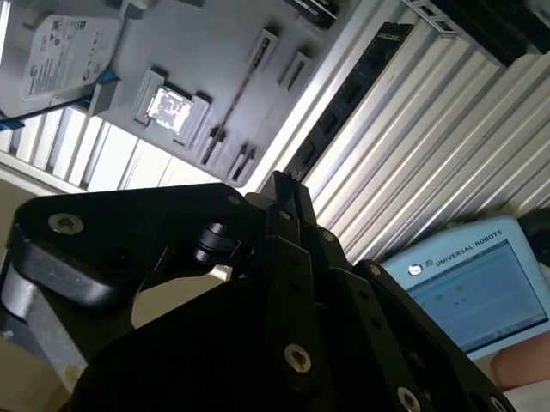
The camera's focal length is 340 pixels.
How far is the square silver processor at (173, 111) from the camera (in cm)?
32.2
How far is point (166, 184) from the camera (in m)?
0.393
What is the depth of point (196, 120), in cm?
33.9
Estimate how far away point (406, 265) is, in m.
0.407
